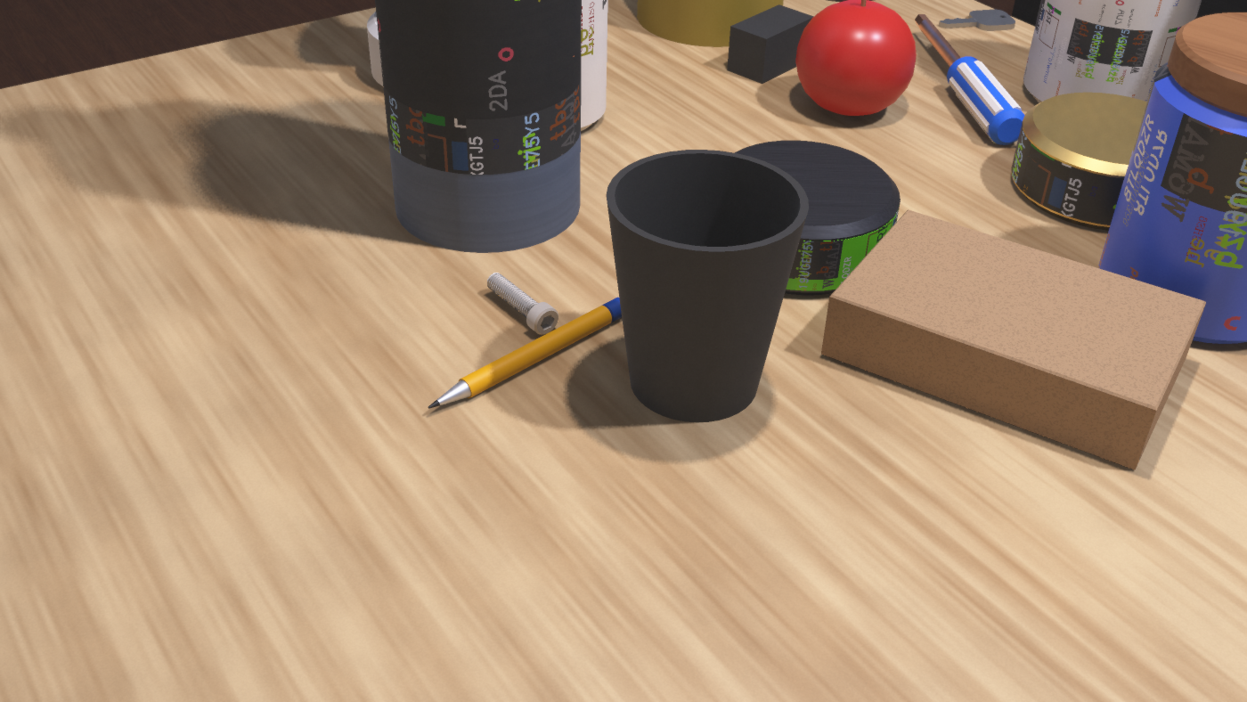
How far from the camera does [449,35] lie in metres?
0.510

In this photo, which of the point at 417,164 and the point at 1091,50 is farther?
the point at 1091,50

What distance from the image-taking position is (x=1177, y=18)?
65.1 centimetres

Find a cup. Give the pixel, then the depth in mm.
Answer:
(702, 292), 434 mm

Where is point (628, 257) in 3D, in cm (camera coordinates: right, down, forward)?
(0.2, -3.2, 44.2)

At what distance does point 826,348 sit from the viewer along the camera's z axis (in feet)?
1.681

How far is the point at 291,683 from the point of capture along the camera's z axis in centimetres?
37.8

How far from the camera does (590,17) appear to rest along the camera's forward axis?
0.627 metres

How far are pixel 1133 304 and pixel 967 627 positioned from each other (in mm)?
170

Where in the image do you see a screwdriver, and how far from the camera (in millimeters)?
(977, 89), 677 millimeters

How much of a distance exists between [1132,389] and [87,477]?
1.224 ft

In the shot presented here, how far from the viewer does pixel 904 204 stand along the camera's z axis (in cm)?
61.5

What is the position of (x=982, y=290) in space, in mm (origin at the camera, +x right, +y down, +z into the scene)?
(143, -24, 503)

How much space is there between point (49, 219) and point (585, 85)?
0.867 ft

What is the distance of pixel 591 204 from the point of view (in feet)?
1.995

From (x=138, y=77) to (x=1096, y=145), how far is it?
509 mm

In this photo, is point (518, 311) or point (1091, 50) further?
point (1091, 50)

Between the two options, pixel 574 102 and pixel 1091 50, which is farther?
pixel 1091 50

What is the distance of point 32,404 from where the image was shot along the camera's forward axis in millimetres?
479
